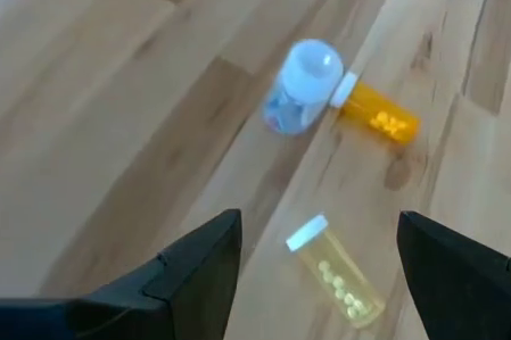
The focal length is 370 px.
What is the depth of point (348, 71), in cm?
28.6
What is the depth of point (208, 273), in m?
0.073
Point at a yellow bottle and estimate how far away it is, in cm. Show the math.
Location: (312, 241)
Opposite edges: (302, 226), (369, 322)
Size in the image = sqrt((369 - 302)**2 + (322 - 226)**2) = 117 px
Real size ~ 6.9 cm
Depth = focal length * real size / size in the image = 370 * 6.9 / 117 = 21.8 cm
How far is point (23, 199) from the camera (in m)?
0.192
